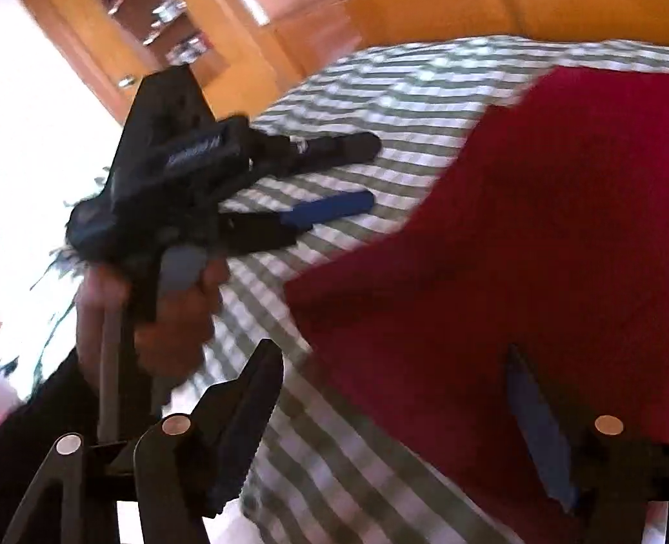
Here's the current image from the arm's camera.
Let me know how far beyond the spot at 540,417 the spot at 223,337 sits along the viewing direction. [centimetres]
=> 28.7 cm
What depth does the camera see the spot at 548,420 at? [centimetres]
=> 7.8 cm
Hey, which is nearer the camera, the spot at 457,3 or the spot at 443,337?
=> the spot at 443,337
